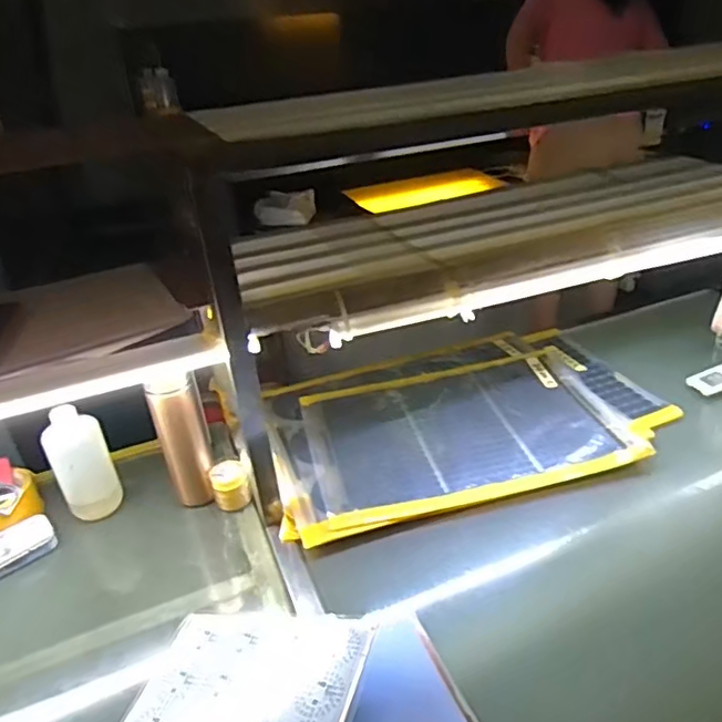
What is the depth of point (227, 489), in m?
0.892
